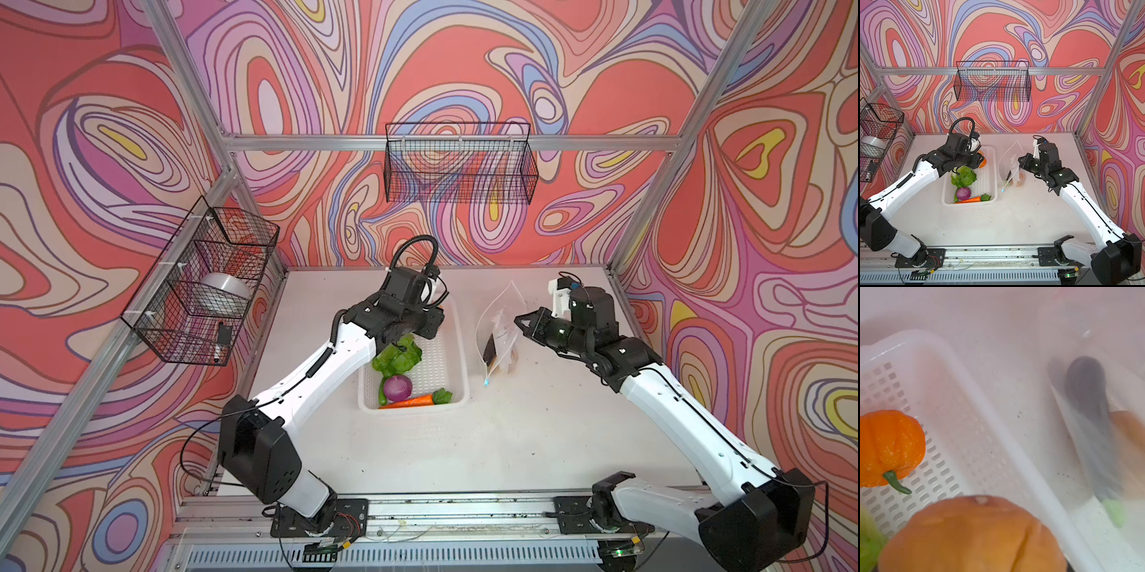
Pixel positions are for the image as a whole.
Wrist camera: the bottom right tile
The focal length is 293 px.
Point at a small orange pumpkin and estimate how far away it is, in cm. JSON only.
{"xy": [881, 448], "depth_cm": 25.5}
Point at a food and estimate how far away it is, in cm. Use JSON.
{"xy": [970, 560], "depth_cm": 6.8}
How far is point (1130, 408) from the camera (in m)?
0.368
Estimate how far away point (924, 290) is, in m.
0.409
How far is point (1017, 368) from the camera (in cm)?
37.7
